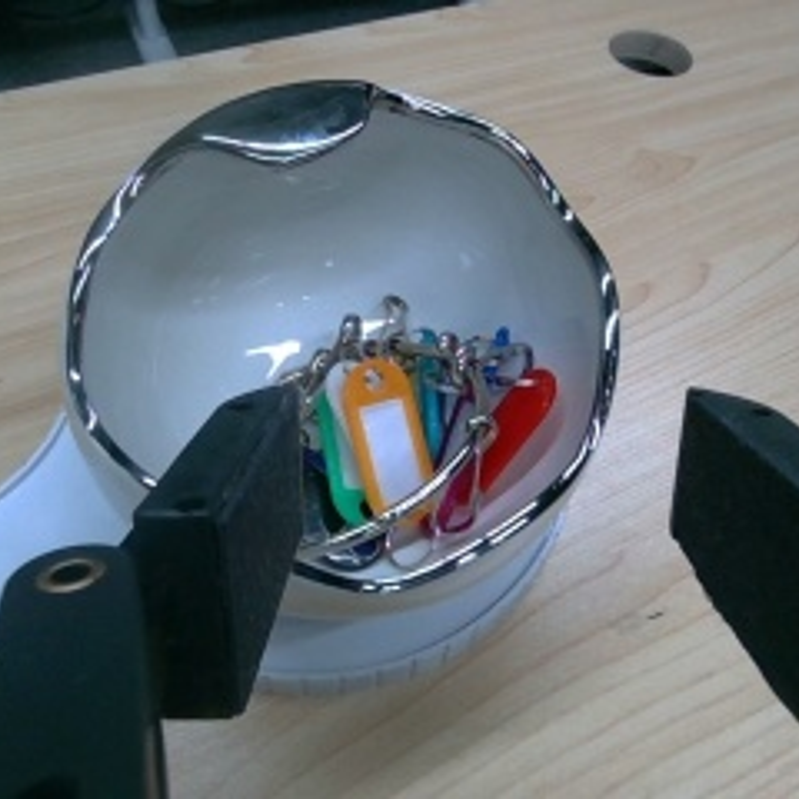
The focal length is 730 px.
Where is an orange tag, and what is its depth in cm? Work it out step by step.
Location: (377, 394)
Opposite edges: (355, 440), (422, 422)
Size in pixels = sqrt((422 - 355)^2 + (440 - 422)^2) = 69 px
Physical size: about 1.9 cm
Depth = focal length * physical size / size in pixels = 730 * 1.9 / 69 = 20.1 cm
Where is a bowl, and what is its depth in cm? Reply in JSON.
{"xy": [337, 204], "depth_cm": 21.6}
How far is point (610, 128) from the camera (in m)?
0.372
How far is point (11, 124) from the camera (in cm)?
33.4
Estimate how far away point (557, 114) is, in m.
0.376
